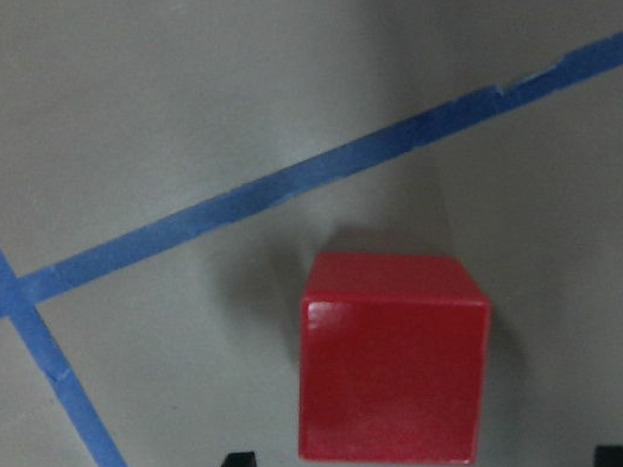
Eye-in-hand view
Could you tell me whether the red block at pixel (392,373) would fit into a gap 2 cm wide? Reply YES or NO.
NO.
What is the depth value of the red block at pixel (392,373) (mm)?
145
